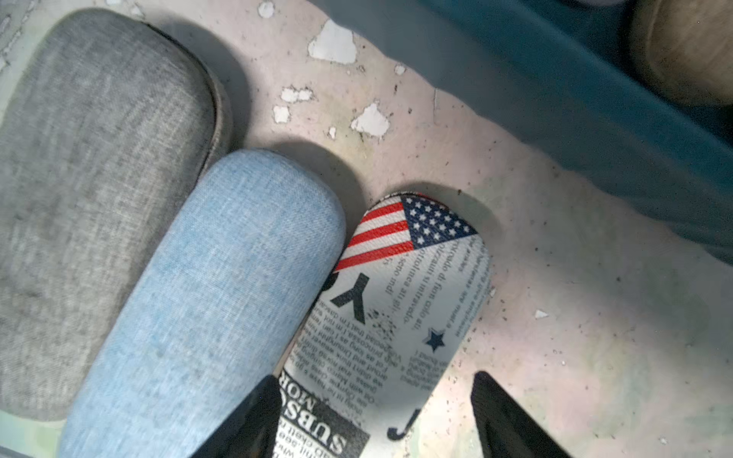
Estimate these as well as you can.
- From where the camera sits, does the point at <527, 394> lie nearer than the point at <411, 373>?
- no
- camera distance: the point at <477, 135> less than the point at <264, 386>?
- no
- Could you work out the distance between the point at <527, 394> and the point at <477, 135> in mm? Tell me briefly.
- Going straight from the point at <527, 394> to the point at <477, 135> covers 136mm.
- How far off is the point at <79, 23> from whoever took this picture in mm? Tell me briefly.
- The depth of the point at <79, 23> is 84mm.
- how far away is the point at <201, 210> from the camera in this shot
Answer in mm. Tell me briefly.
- Relative to the camera, the point at <201, 210> sits at a depth of 94mm.
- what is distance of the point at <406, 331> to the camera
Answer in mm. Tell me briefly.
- In camera coordinates, the point at <406, 331> has a depth of 100mm.
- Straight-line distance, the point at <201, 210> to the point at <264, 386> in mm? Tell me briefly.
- The vector from the point at <201, 210> to the point at <264, 386> has a length of 61mm.
